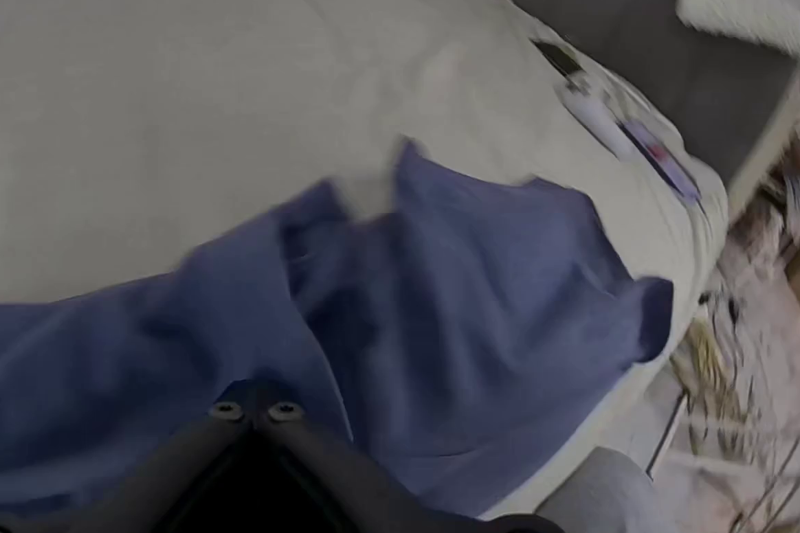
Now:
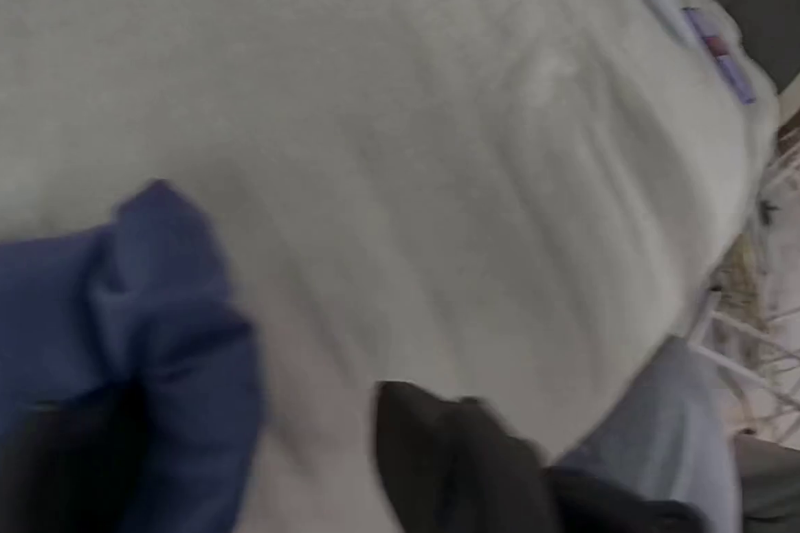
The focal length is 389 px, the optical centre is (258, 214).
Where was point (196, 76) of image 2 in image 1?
[82, 169]
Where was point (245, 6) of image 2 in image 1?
[145, 116]
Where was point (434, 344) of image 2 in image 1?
hidden
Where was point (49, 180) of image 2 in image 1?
out of view
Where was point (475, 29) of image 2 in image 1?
[357, 145]
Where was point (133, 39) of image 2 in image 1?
[46, 132]
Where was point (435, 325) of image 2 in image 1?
hidden
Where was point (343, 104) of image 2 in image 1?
[198, 205]
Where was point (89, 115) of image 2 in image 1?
out of view
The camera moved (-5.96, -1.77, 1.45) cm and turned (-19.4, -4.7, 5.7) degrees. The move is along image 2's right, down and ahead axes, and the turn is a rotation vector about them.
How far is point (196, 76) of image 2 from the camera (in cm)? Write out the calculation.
Match in image 1: (82, 169)
Lens distortion: too large to triangulate
Estimated depth ~ 18.5 cm
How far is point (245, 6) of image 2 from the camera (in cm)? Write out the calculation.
Match in image 1: (145, 116)
Lens distortion: too large to triangulate
Estimated depth ~ 20.7 cm
